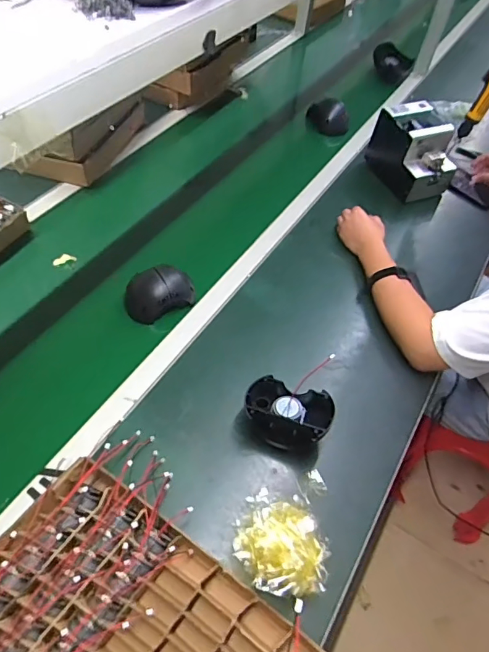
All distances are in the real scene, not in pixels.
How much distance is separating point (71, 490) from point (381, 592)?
3.424 feet

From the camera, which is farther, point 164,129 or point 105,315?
point 164,129

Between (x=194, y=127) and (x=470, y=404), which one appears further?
(x=194, y=127)

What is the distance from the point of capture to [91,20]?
0.456 meters

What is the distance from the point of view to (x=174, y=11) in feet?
1.627

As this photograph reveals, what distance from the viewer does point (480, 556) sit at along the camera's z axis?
1.380 meters

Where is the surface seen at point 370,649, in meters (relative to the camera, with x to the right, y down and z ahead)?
(0.322, 0.828, 1.235)

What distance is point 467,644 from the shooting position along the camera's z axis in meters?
1.282

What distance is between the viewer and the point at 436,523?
138.8cm

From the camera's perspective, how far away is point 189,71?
1.237m

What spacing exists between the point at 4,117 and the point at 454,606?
1.539 metres

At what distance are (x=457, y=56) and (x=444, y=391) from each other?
6.402ft

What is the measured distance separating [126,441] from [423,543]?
3.574ft

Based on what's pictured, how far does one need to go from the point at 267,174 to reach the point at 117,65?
152.4 cm

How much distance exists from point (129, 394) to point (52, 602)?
1.004 ft

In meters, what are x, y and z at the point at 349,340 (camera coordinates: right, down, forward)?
(0.199, 0.027, 0.911)

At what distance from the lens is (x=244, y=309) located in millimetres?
899

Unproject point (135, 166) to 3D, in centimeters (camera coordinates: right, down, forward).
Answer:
(-28.4, -41.6, 125.6)

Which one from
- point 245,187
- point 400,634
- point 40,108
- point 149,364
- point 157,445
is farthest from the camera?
point 245,187

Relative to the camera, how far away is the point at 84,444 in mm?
714

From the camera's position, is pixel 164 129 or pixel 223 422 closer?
pixel 223 422

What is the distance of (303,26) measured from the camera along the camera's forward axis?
5.525ft

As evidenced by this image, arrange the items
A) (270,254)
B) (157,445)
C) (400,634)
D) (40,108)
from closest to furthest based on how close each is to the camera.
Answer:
(40,108) < (157,445) < (270,254) < (400,634)
